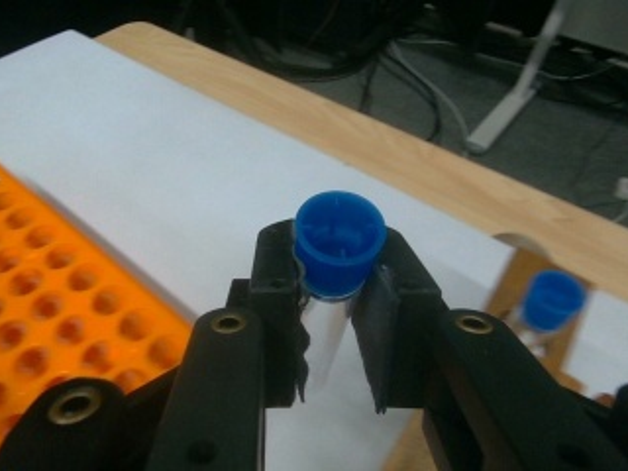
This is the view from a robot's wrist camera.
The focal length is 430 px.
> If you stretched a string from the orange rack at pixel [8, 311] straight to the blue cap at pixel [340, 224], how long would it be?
202mm
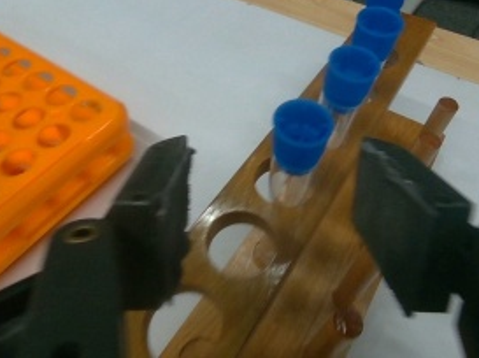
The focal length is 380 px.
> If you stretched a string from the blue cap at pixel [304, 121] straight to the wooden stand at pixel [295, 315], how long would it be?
110mm
